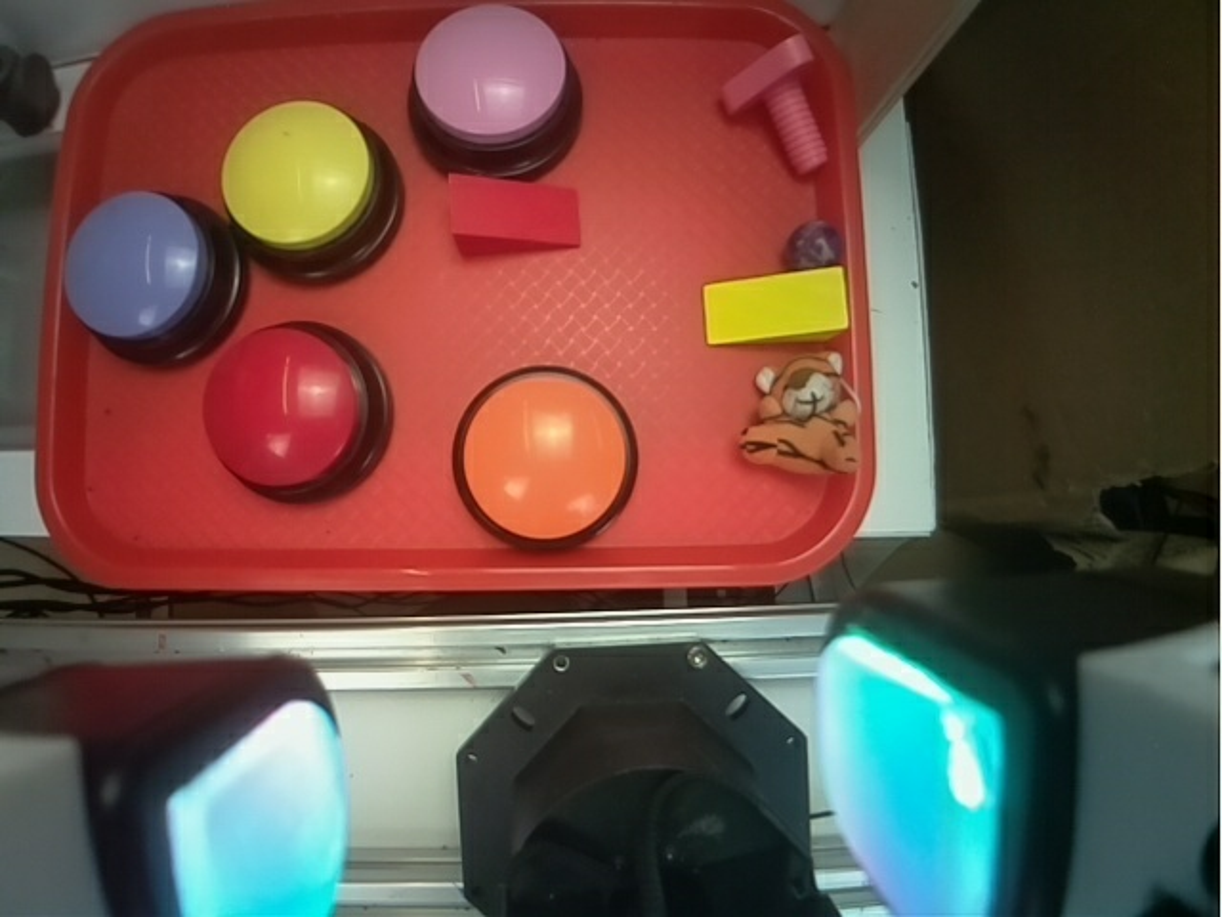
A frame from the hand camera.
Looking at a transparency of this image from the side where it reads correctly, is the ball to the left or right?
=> right
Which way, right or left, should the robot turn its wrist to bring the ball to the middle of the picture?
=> right
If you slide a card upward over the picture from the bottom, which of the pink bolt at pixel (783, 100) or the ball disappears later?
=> the pink bolt
